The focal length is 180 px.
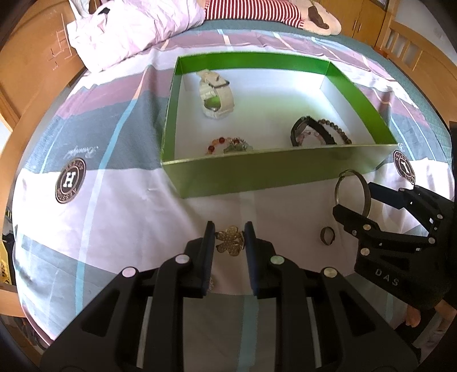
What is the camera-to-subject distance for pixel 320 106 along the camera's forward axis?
262 millimetres

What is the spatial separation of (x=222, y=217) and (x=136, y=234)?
9.7 cm

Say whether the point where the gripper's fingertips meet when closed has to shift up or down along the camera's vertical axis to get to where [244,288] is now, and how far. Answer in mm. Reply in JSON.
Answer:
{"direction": "down", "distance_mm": 66}

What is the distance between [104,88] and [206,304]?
48.1cm

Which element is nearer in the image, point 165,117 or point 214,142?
point 165,117

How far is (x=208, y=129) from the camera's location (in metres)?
0.230

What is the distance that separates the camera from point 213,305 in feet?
0.449

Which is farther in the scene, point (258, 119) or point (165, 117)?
point (258, 119)

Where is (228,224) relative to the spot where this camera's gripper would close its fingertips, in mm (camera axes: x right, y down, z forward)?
(0, 8, 44)

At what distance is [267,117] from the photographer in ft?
0.797

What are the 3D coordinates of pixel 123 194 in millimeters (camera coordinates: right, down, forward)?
(-128, 15, 187)

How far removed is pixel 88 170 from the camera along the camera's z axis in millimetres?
202

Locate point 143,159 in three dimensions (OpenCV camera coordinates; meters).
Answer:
(-0.110, -0.028, 0.209)

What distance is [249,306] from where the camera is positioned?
5.36 inches

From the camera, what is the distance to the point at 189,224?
17.3cm

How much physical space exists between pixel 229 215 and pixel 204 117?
147 millimetres

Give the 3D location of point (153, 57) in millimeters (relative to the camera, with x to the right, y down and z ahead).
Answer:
(-202, -331, 353)

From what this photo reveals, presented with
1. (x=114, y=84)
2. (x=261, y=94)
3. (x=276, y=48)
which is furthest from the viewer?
(x=276, y=48)

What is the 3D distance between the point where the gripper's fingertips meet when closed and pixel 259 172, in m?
0.057

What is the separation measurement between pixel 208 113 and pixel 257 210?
0.147m

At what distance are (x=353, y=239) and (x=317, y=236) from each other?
0.054 meters

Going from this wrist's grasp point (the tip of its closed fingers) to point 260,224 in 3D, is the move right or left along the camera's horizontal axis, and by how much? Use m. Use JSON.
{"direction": "right", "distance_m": 0.033}

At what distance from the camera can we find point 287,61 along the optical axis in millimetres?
234

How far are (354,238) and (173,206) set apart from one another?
8.48 inches

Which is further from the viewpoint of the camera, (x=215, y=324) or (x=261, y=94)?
(x=261, y=94)

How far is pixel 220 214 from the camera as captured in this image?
0.179 metres

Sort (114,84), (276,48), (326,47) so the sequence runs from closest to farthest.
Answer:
(114,84) < (276,48) < (326,47)
